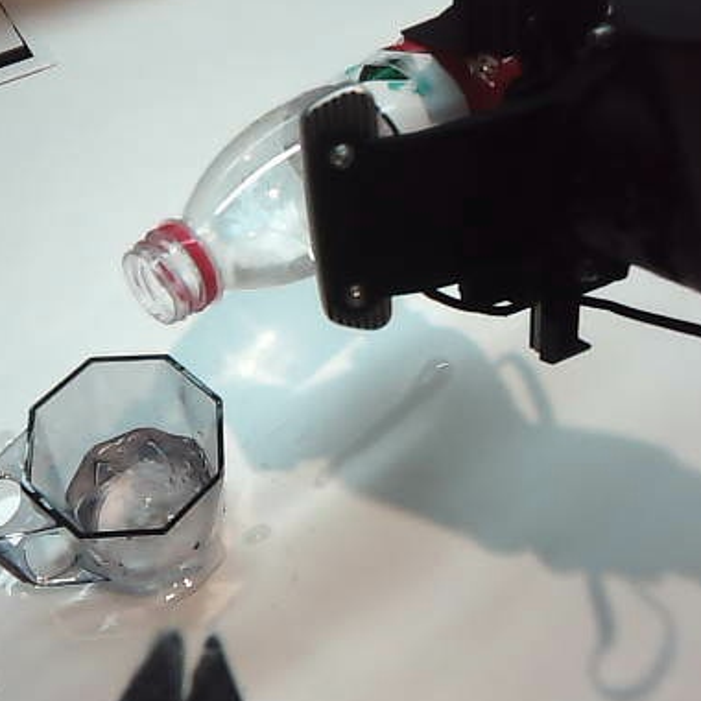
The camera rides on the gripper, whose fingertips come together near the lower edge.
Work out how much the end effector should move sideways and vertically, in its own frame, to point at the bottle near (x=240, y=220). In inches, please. Shift 0.1 inches to the left and 0.8 inches down.
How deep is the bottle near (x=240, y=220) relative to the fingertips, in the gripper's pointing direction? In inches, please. About 7.6 inches.
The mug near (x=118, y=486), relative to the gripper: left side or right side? The mug near (x=118, y=486)? left.
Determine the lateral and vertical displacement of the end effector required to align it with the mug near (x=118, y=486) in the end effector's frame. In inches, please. Aligning the claw with the mug near (x=118, y=486) in the tool frame takes 2.7 inches to the left and 7.3 inches down.
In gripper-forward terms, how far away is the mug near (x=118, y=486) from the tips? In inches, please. 10.2 inches or so.
